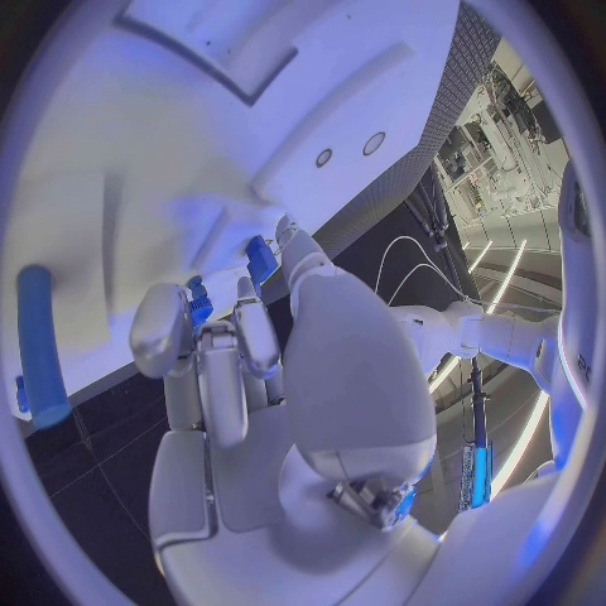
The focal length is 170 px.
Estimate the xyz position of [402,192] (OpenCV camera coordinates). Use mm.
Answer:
(269, -227, 357)

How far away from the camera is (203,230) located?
0.093 m

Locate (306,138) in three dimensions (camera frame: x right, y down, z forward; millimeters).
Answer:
(4, -68, 73)

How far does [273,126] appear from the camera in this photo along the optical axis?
63 millimetres

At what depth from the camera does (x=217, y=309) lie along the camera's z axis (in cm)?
25.0

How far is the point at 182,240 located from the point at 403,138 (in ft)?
0.670

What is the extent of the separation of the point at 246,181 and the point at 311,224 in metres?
0.119

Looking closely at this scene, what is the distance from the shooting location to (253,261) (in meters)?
0.129

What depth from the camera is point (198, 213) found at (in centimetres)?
7.9

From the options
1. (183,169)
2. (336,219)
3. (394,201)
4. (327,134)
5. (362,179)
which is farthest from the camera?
(394,201)

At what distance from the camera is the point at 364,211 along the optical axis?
30.2 cm

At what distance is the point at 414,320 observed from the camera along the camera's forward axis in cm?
26.6

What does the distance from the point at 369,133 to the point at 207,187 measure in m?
0.108

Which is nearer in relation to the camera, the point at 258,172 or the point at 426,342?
the point at 258,172

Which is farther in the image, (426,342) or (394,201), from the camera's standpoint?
(394,201)

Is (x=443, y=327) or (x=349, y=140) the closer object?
(x=349, y=140)

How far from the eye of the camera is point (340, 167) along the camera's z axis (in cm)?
11.6

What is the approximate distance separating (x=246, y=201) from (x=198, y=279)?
73 mm

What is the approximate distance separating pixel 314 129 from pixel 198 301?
13.2 centimetres

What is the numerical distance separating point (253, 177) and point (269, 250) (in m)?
0.050

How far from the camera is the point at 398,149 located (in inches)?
5.40

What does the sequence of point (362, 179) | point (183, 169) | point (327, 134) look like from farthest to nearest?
1. point (362, 179)
2. point (327, 134)
3. point (183, 169)

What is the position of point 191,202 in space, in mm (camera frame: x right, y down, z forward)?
(-53, -40, 70)
